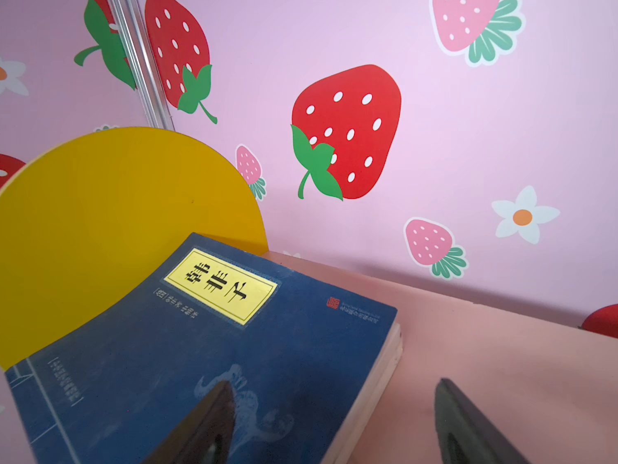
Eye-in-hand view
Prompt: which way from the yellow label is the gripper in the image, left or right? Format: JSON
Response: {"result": "right"}

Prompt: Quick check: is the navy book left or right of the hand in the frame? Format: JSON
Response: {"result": "left"}

